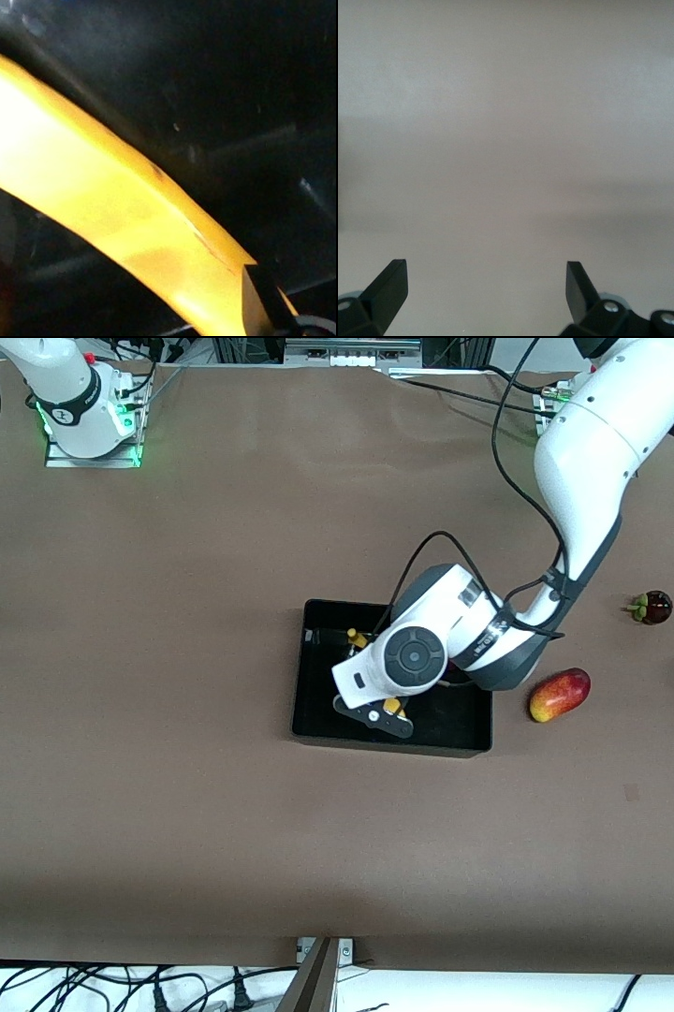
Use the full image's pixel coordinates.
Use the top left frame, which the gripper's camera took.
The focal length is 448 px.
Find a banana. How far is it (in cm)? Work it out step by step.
Position in the image: (59, 174)
Opposite edges: (59, 222), (120, 139)
Size in pixels = sqrt((120 - 59)^2 + (222 - 139)^2) = 103 px
Actual size: about 3.9 cm
Distance = focal length * actual size / size in pixels = 448 * 3.9 / 103 = 17.0 cm
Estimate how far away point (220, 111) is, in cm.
20.0
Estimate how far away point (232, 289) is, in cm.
18.0
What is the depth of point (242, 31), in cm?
18.8
